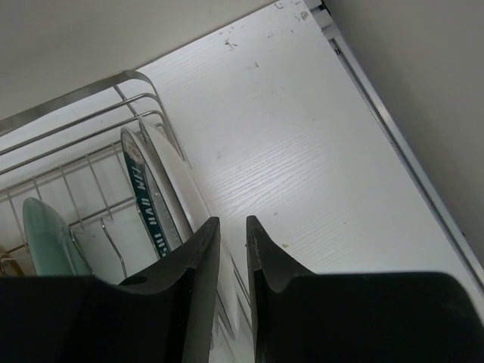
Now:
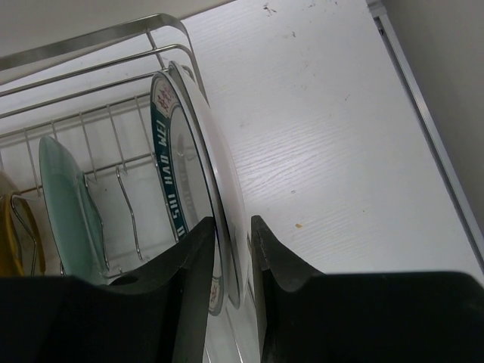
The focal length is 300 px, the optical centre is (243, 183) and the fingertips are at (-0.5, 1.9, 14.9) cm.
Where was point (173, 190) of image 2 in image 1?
[158, 229]
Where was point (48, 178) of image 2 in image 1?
[34, 238]
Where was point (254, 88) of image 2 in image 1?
[226, 120]
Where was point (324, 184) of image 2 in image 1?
[305, 203]
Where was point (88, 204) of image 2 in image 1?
[76, 256]
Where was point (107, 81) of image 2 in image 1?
[84, 133]
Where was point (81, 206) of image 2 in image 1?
[69, 259]
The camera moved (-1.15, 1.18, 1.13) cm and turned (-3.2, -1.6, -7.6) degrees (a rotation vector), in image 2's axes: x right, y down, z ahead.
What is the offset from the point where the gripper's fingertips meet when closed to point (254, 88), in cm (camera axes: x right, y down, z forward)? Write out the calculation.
In image 1: (226, 120)
Lens distortion: small
Without the rotation = (226, 120) rotated by (3.2, 1.6, 7.6) degrees = (244, 101)
Shift in y = 101 − 88 = 13 px
Pixels from centre = 101 − 183 = -82 px
Depth = (focal length × move down − pixels from centre × move ahead) / shift = (300 × 1.18 − (-82) × 1.13) / 13 = (354 − (-92.66)) / 13 = 446.66 / 13 = 34.4 cm
Right of the camera = (x − centre x) × depth / focal length = (254 − 243) × 34.4 / 300 = 1.3 cm
Down from the camera = (y − centre y) × depth / focal length = (88 − 183) × 34.4 / 300 = -10.9 cm
From the fingertips = (right, down, depth) − fingertips = (1.3, -10.9, 34.4) − (-0.5, 1.9, 14.9) = (1.8, -12.8, 19.5) cm
Would closing now pinch that exact spot? no
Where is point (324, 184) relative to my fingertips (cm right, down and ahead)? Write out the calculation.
In image 1: (305, 203)
Lens distortion: small
Without the rotation = (305, 203) rotated by (3.2, 1.6, 7.6) degrees = (311, 195)
Shift in x = 311 − 324 = -13 px
Pixels from centre = 311 − 243 = 68 px
Depth = (focal length × move right − pixels from centre × move ahead) / shift = (300 × (-1.15) − 68 × 1.13) / (-13) = (-345 − 76.84) / (-13) = -421.84 / (-13) = 32.4 cm
Right of the camera = (x − centre x) × depth / focal length = (324 − 243) × 32.4 / 300 = 8.7 cm
Down from the camera = (y − centre y) × depth / focal length = (184 − 183) × 32.4 / 300 = 0.1 cm
From the fingertips = (right, down, depth) − fingertips = (8.7, 0.1, 32.4) − (-0.5, 1.9, 14.9) = (9.2, -1.8, 17.5) cm
Would closing now pinch that exact spot? no
